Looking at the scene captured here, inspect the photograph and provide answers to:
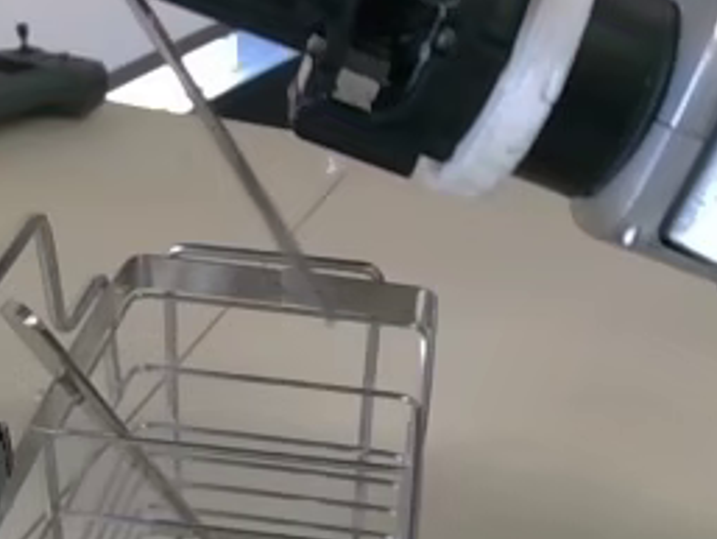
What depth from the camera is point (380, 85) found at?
0.692 ft

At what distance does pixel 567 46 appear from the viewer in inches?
8.06

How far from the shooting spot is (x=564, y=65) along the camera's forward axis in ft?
0.674

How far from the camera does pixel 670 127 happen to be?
21.7 centimetres

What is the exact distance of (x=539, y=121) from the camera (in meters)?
0.209

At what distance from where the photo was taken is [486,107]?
0.685 feet

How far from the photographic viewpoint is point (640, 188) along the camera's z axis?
0.221m
